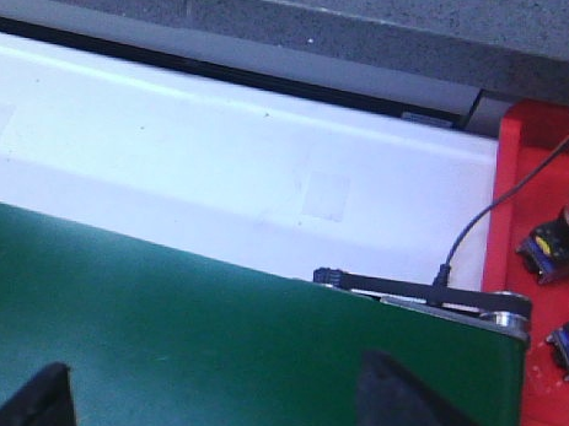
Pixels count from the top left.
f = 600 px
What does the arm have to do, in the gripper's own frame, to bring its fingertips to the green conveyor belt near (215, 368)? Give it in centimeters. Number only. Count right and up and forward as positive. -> (0.1, -10.4, 17.5)
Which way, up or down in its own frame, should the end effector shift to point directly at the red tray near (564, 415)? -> down
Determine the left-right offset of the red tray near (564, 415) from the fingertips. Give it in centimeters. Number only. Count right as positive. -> 20.9
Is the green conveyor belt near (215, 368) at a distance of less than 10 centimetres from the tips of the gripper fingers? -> No
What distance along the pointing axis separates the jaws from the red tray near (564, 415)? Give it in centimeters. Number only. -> 20.0
